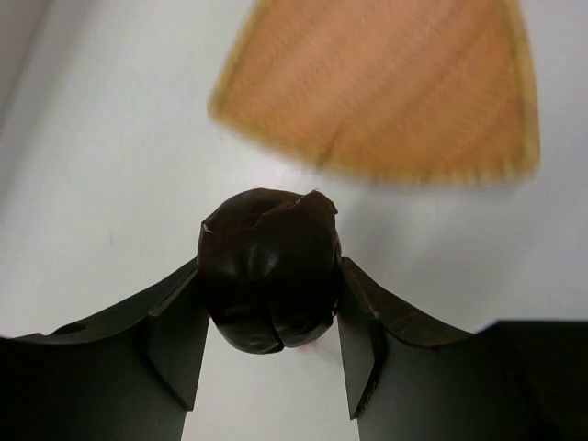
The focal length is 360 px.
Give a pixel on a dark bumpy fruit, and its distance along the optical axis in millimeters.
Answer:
(268,268), 106mm
